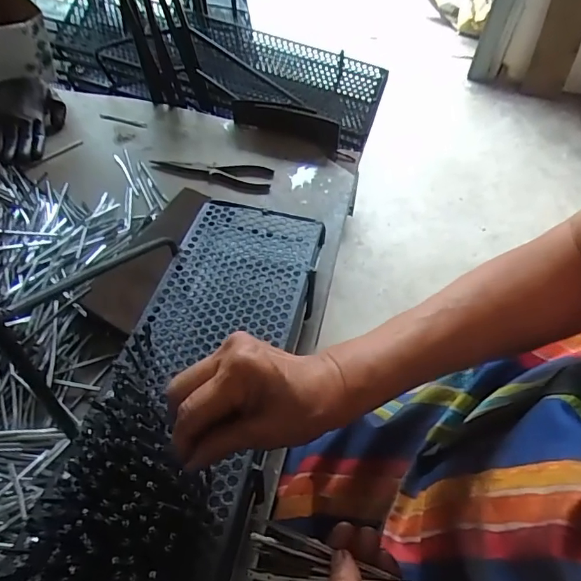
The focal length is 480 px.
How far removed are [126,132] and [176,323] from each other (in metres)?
0.464

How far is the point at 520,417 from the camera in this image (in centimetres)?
31.8

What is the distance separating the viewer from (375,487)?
0.427m

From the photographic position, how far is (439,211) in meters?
1.536

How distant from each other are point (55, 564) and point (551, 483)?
292 millimetres

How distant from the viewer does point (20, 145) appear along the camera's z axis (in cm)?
74.6

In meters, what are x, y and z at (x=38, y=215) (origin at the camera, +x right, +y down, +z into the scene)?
(-0.343, -0.102, 0.650)

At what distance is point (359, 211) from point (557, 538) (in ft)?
4.226

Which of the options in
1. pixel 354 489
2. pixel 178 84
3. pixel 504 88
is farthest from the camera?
pixel 504 88

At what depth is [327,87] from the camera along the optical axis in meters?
0.907

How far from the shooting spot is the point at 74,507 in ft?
1.021

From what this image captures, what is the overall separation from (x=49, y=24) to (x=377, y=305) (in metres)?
1.191

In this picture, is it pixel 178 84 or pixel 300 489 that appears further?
pixel 178 84

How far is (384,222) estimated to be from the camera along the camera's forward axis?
1.481 m

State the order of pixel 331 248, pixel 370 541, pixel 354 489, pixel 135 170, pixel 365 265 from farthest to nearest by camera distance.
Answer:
pixel 365 265 → pixel 135 170 → pixel 331 248 → pixel 354 489 → pixel 370 541

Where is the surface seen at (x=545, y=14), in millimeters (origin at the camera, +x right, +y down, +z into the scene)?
(1091, -1183, 2046)

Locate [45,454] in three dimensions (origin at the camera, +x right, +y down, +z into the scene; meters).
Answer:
(-0.231, 0.155, 0.450)

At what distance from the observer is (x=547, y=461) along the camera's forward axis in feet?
0.879

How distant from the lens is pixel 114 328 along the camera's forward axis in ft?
1.744

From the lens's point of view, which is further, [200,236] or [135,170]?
[135,170]

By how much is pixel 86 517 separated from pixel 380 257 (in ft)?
3.798

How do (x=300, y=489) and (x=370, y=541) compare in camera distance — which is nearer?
(x=370, y=541)

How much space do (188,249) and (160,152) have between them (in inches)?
11.77
